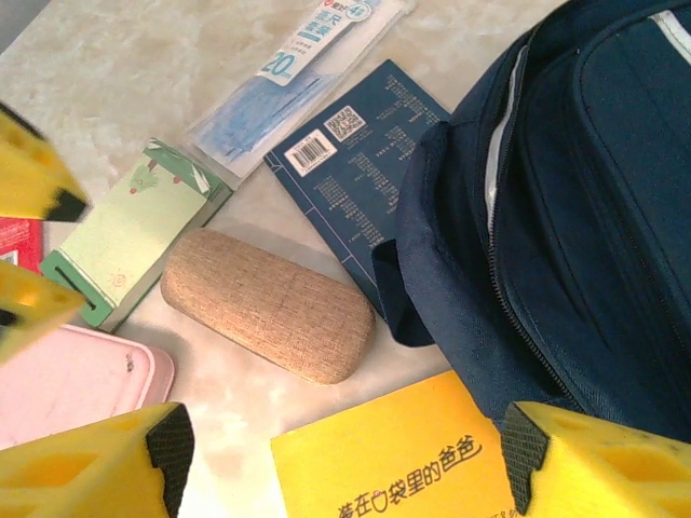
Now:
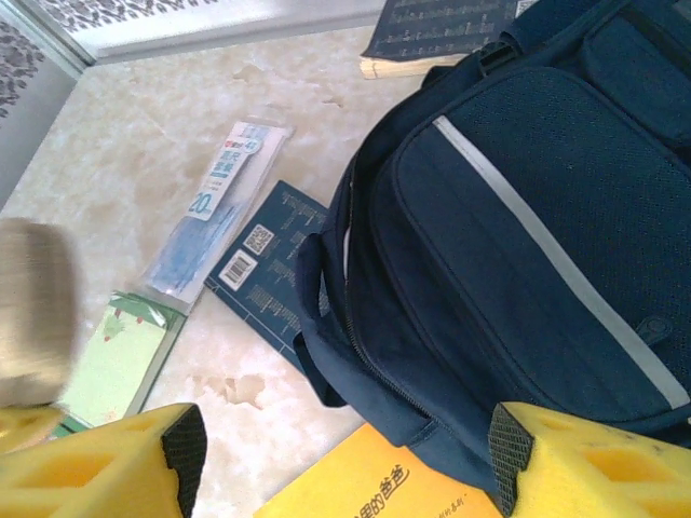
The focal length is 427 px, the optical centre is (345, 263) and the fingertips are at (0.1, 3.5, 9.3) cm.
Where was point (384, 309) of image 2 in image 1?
[521, 242]
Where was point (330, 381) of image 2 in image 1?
[422, 312]
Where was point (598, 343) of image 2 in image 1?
out of view
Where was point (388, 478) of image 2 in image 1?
[452, 447]
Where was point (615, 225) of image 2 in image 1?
out of view
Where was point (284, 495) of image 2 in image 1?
[312, 430]
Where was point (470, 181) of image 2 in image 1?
out of view
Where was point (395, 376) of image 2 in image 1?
[541, 328]
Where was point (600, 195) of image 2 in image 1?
out of view
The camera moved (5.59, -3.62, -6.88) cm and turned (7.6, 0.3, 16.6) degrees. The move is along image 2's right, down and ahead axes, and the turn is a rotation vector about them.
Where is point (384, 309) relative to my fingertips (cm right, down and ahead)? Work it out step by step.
Match in image 1: (521, 242)
Lens distortion: small
Without the rotation = (521, 242) rotated by (-7.6, -0.3, -16.6) degrees = (512, 249)
Shift in x = 512 - 384 = 128 px
Pixels from centre = 512 - 345 = 167 px
Depth = (focal length × move right - pixels from centre × move ahead) / shift = (427 × 5.59 - 167 × (-6.88)) / 128 = (2386.93 - (-1148.96)) / 128 = 3535.89 / 128 = 27.6 cm
Right of the camera = (x - centre x) × depth / focal length = (384 - 345) × 27.6 / 427 = 2.5 cm
Down from the camera = (y - centre y) × depth / focal length = (309 - 263) × 27.6 / 427 = 3.0 cm
From the fingertips = (right, down, depth) - fingertips = (2.5, 3.0, 27.6) - (0.1, 3.5, 9.3) = (2.4, -0.5, 18.3) cm
Between the fingers? no
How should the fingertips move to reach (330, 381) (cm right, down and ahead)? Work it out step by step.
Match in image 1: (422, 312)
Lens distortion: small
Without the rotation = (422, 312) rotated by (-7.6, -0.3, -16.6) degrees = (441, 345)
Shift in x = 441 - 330 = 111 px
Pixels from centre = 441 - 345 = 96 px
Depth = (focal length × move right - pixels from centre × move ahead) / shift = (427 × 5.59 - 96 × (-6.88)) / 111 = (2386.93 - (-660.48)) / 111 = 3047.41 / 111 = 27.5 cm
Right of the camera = (x - centre x) × depth / focal length = (330 - 345) × 27.5 / 427 = -1.0 cm
Down from the camera = (y - centre y) × depth / focal length = (381 - 263) × 27.5 / 427 = 7.6 cm
From the fingertips = (right, down, depth) - fingertips = (-1.0, 7.6, 27.5) - (0.1, 3.5, 9.3) = (-1.1, 4.1, 18.2) cm
Between the fingers? no
